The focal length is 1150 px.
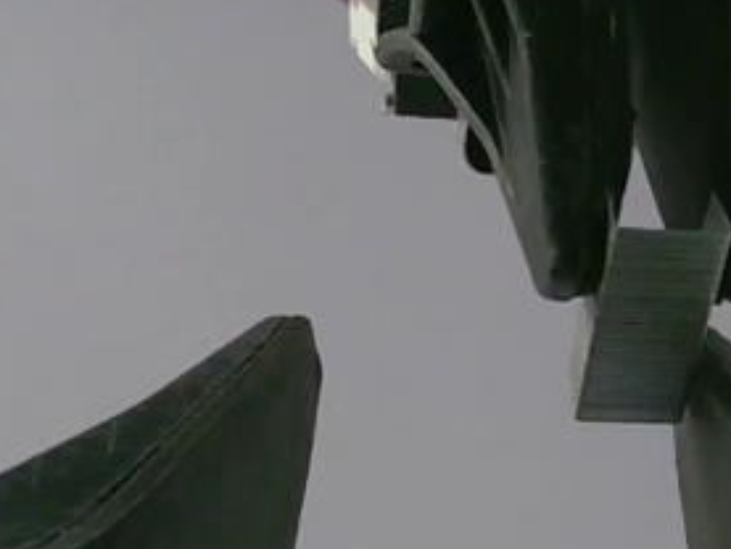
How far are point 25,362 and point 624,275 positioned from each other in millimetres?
698

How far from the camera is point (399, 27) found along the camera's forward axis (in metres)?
0.216

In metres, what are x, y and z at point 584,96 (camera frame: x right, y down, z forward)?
(0.025, -0.020, 0.124)

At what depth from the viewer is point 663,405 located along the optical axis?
0.128 m

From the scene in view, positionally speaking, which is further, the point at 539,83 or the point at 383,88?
the point at 383,88

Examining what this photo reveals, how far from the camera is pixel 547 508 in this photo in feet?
2.123

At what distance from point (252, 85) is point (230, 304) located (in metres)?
0.159

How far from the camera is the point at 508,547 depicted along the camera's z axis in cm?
64.5

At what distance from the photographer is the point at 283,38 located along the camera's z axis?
80.8cm

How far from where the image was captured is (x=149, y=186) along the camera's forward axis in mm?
793

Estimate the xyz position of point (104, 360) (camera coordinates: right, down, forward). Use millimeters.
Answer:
(-161, 53, 756)

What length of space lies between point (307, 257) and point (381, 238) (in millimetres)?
49

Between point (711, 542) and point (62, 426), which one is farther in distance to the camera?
point (62, 426)

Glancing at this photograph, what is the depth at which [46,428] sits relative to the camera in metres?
0.751

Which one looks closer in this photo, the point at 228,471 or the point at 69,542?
the point at 69,542

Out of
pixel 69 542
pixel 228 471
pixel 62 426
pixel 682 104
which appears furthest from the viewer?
pixel 62 426

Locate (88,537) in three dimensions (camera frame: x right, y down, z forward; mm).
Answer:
(-19, 18, 83)

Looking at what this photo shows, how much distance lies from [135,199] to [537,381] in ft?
0.991

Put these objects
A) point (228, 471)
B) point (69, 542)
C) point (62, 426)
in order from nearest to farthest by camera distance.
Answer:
point (69, 542)
point (228, 471)
point (62, 426)

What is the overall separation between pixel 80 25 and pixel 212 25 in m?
0.102

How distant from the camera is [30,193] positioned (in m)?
0.816

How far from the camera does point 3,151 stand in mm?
834

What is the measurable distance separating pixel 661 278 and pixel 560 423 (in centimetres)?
55.7
